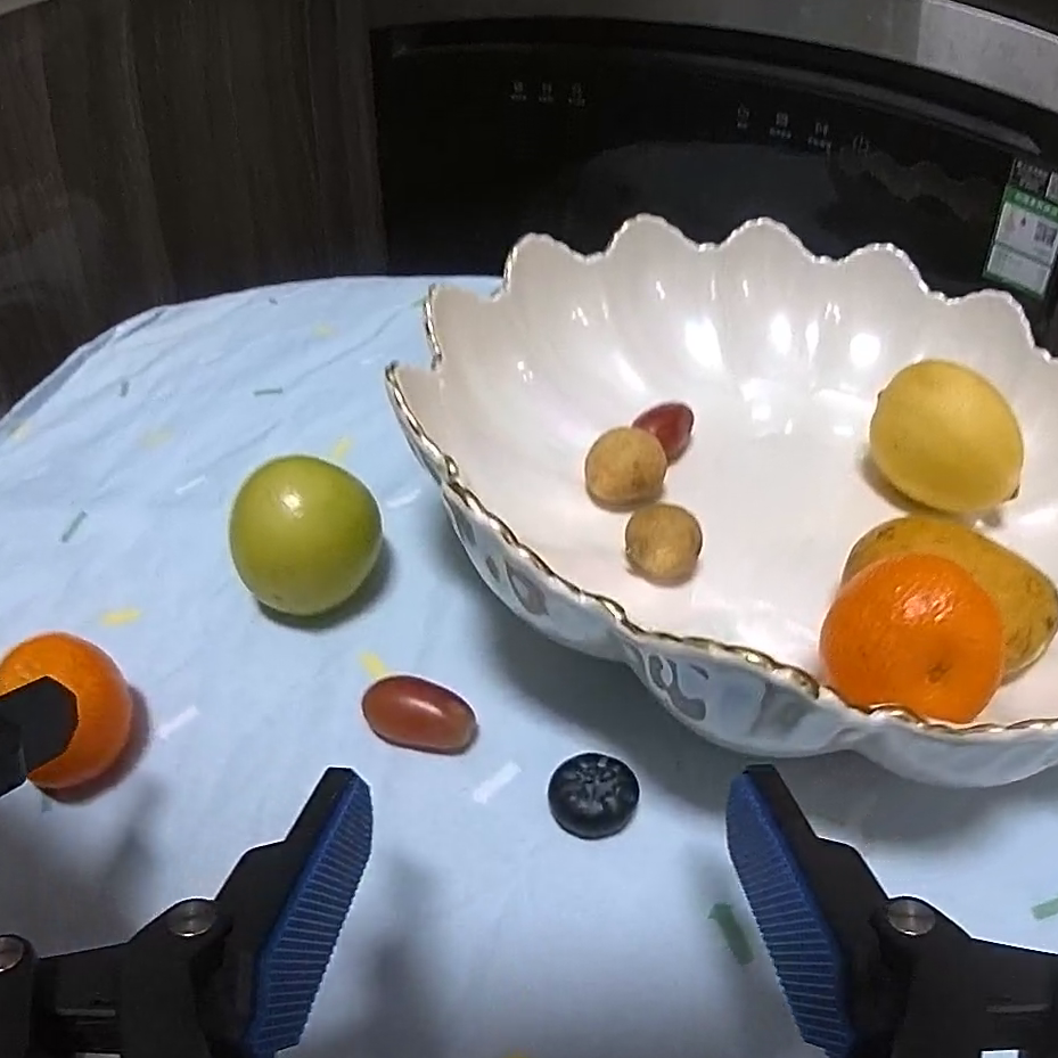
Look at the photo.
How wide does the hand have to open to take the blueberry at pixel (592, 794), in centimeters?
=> about 2.2cm
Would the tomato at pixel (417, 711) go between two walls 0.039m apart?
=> yes
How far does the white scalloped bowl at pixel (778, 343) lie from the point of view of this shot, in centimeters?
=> about 29.8cm
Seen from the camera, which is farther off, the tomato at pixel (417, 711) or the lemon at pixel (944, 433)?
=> the lemon
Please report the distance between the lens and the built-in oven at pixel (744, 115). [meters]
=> about 0.384m
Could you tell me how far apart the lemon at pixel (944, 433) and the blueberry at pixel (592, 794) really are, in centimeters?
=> about 17.2cm
